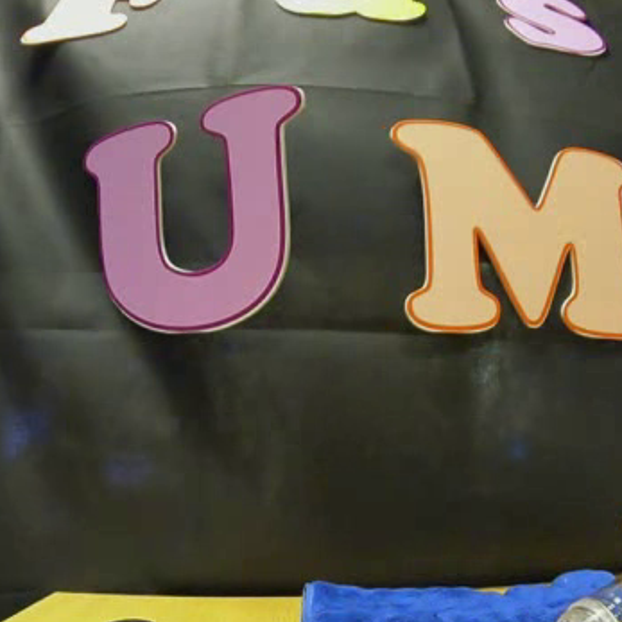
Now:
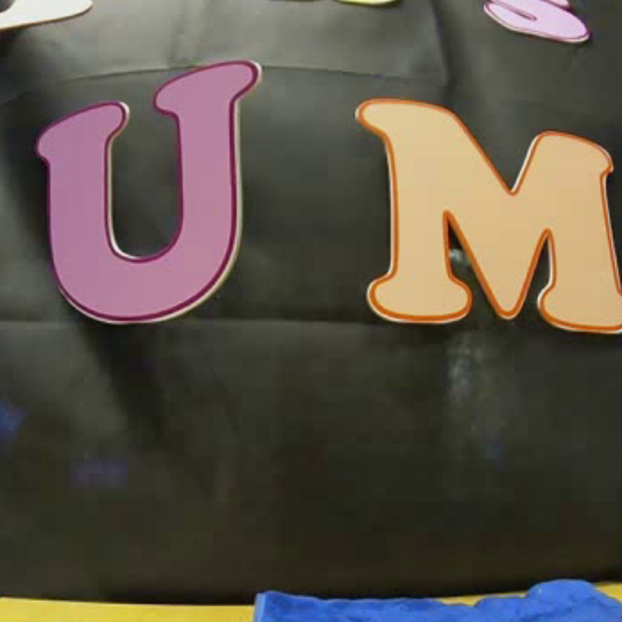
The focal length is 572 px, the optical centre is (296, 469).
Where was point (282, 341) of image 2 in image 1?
[326, 350]
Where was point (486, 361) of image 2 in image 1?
[514, 367]
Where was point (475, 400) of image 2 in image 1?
[504, 403]
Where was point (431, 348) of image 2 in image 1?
[463, 355]
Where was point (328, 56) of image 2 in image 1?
[360, 74]
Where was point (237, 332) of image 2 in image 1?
[283, 341]
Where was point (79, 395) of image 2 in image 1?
[134, 399]
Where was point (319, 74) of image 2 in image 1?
[353, 93]
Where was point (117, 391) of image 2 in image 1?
[170, 396]
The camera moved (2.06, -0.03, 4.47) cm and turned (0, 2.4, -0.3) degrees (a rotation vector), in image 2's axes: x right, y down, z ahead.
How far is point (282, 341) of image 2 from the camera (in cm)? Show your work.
In image 1: (326, 350)
Lens distortion: too large to triangulate
Depth by eye ≈ 55.4 cm
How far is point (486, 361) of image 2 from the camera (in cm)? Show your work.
In image 1: (514, 367)
Lens distortion: too large to triangulate
Depth by eye ≈ 56.3 cm
